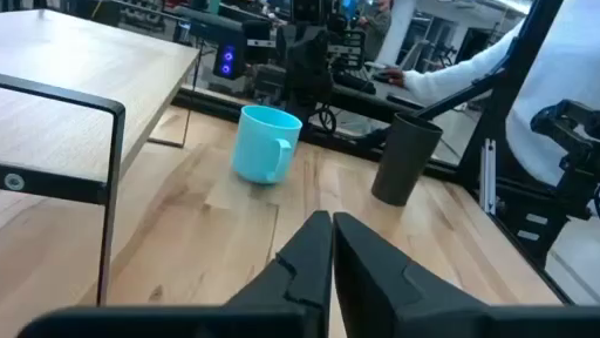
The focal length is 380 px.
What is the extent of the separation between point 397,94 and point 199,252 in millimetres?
876

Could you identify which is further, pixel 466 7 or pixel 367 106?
pixel 466 7

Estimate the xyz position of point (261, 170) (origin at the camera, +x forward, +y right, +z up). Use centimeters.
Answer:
(52.3, -5.3, -0.2)

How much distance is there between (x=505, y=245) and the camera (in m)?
0.574

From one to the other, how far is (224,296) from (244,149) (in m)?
0.236

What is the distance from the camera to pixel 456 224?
1.934ft

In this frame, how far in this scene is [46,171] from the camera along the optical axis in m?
0.151

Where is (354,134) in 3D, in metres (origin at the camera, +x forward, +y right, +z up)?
(0.775, 0.111, 0.071)

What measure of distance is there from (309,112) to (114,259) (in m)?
0.485

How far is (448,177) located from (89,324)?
2.615 ft

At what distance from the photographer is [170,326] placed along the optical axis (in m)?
0.035

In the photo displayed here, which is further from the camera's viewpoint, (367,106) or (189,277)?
(367,106)

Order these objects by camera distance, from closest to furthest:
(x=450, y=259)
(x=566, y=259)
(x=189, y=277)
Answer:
(x=189, y=277) → (x=450, y=259) → (x=566, y=259)

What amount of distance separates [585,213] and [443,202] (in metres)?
0.361

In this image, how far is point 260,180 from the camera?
20.72 inches

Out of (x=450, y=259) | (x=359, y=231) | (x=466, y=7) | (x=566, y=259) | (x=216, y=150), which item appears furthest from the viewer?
(x=466, y=7)

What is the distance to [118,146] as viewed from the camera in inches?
6.11

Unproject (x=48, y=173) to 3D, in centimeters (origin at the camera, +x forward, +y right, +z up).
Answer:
(15.1, -10.1, -0.2)

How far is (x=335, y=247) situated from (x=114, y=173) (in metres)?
0.111

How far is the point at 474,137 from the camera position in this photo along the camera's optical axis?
74.0 centimetres

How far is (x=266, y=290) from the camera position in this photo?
6.2 centimetres

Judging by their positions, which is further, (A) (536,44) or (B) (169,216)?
(A) (536,44)

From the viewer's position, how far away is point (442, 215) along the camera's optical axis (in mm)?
607
